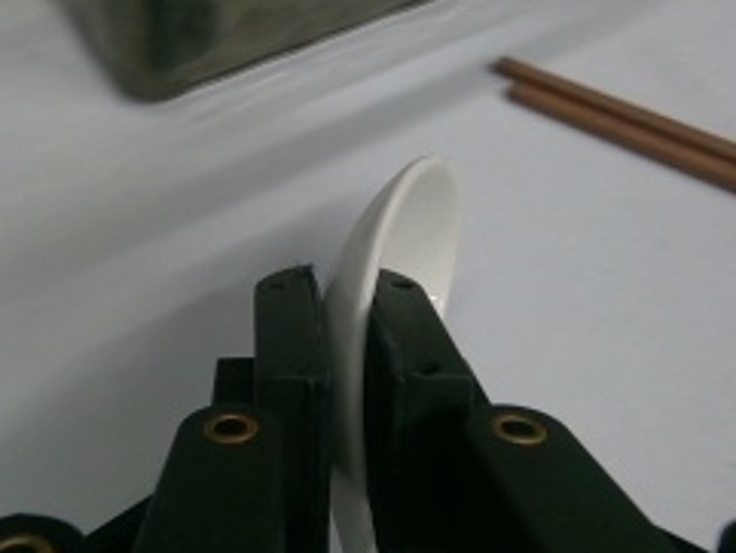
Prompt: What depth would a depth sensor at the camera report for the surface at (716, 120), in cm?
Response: 20.3 cm

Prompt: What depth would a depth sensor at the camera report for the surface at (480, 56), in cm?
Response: 18.7 cm

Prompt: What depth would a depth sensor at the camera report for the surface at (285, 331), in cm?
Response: 8.6 cm

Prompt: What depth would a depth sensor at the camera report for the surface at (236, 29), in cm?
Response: 14.4 cm

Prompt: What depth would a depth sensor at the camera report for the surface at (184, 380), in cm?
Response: 12.3 cm

